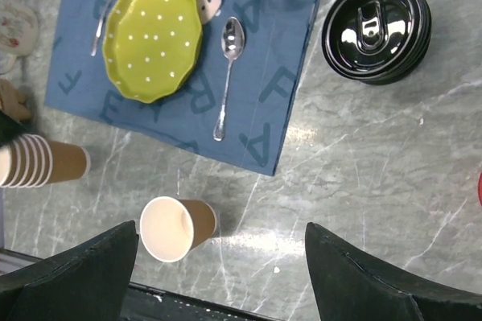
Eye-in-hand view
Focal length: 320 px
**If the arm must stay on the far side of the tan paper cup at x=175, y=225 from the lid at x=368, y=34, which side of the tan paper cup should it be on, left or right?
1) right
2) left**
2

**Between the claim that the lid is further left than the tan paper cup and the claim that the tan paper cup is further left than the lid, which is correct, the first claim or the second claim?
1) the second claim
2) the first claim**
1

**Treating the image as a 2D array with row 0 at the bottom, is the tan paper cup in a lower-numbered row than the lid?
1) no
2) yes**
2

